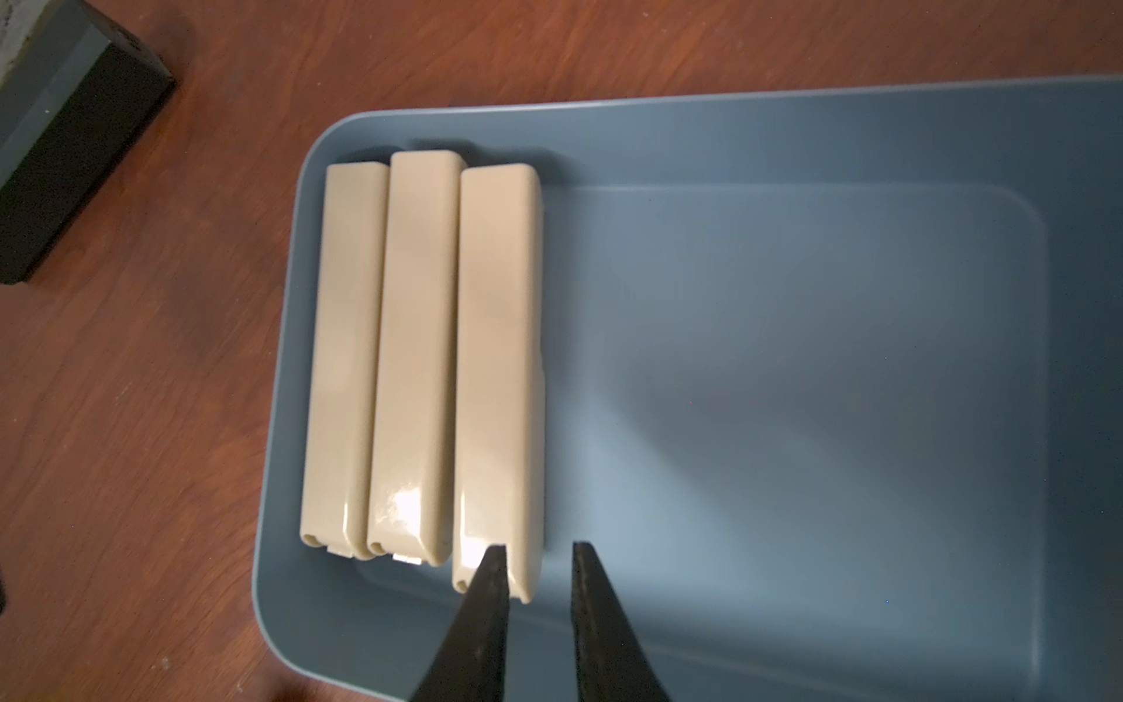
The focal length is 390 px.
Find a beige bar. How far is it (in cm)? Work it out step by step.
Pixel: (352, 240)
Edge pixels: (313, 358), (376, 361)
Apparent size = √((376 - 313)² + (361 - 358)²) = 63 px
True size ≈ 2.4 cm
Distance = focal length · true size / apparent size = 390 · 2.4 / 63 = 14.9 cm
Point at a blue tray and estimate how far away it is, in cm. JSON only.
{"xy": [832, 298], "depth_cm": 14.4}
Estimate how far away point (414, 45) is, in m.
0.189
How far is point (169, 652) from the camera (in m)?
0.197
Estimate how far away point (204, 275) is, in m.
0.206
